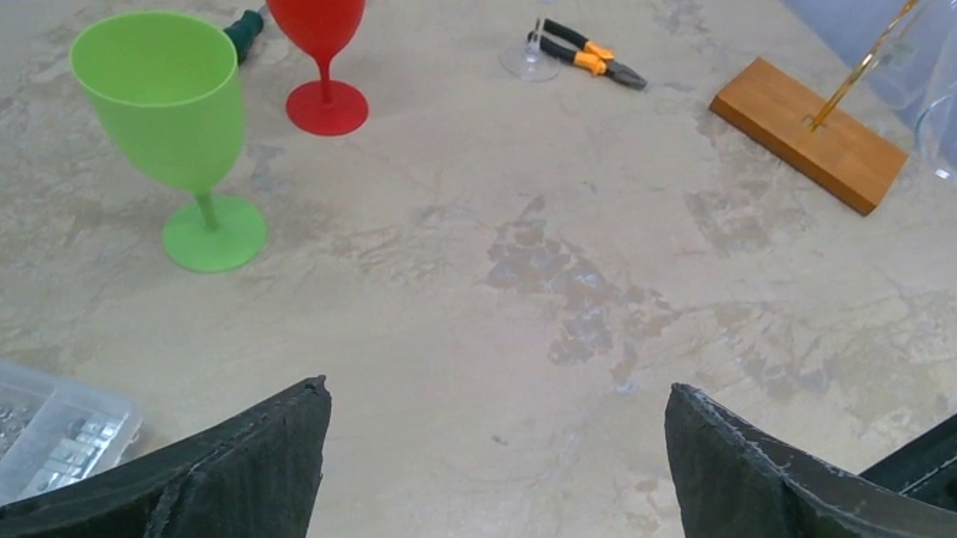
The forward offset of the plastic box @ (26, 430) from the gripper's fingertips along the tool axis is 0.090 m.
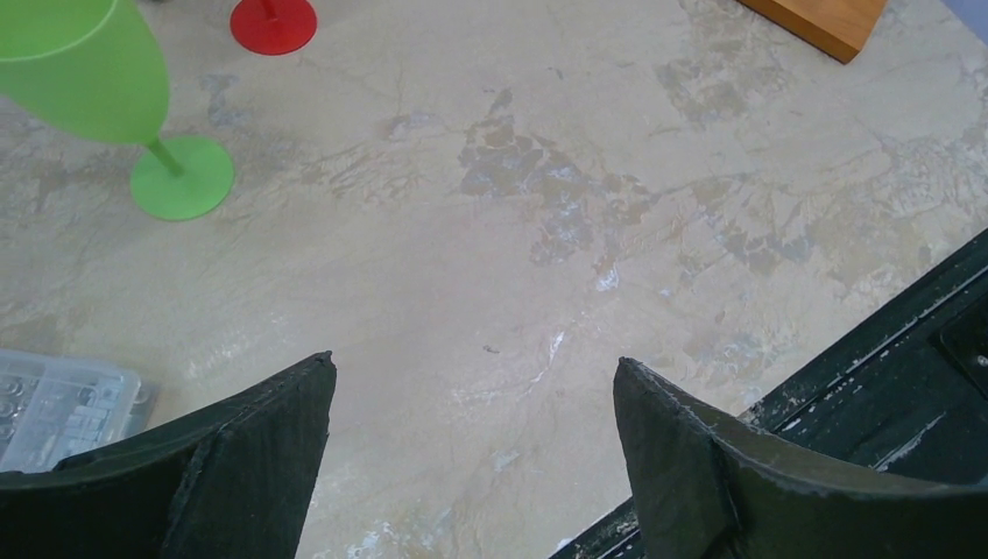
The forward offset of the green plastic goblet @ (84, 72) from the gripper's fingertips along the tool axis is 0.158 m.
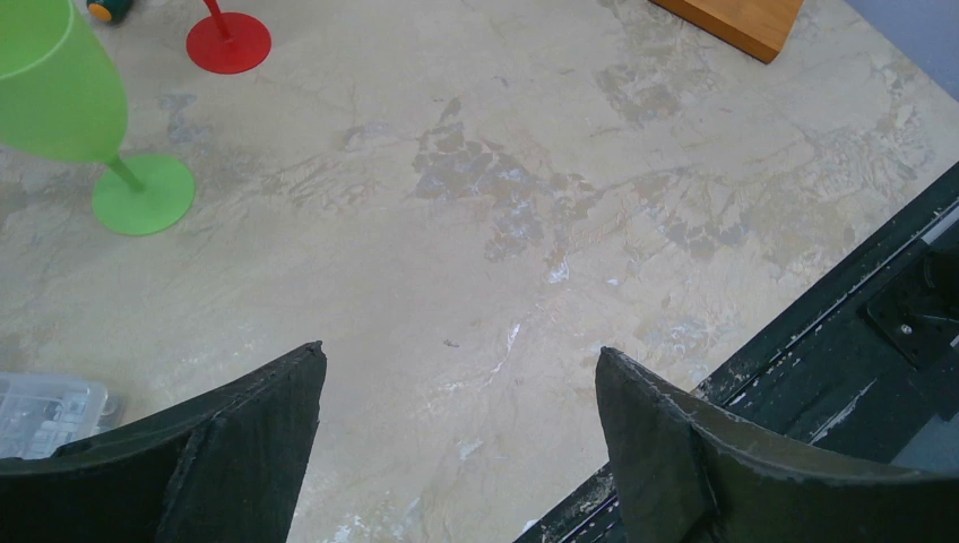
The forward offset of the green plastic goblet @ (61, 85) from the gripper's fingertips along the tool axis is 0.160 m.
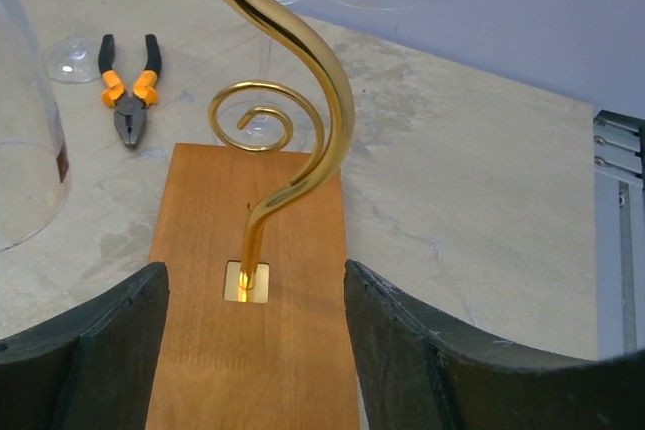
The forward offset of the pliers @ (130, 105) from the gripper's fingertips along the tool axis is 0.211 m.
